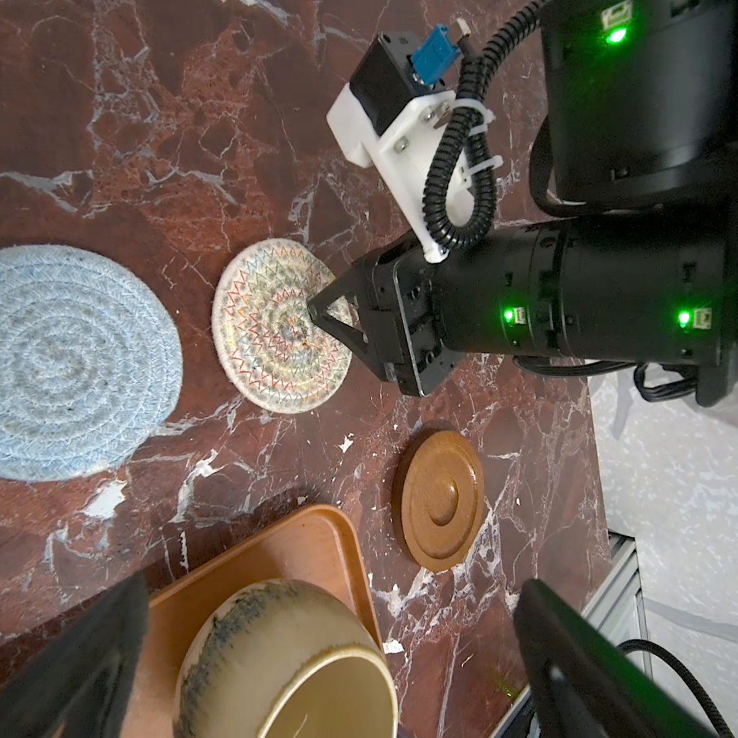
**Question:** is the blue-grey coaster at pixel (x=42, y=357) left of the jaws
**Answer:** Yes

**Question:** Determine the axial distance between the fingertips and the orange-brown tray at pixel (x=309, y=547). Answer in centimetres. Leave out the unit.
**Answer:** 13.8

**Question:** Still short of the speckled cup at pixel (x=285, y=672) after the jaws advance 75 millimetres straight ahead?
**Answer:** No

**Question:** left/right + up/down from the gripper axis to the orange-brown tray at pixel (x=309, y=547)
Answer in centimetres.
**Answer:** left by 1.1, down by 13.9

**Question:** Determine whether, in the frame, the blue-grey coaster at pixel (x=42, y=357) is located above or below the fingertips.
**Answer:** Above

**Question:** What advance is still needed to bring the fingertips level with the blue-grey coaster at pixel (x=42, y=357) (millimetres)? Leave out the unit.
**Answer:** 115

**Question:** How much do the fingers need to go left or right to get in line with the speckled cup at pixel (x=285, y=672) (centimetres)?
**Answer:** left by 1.7

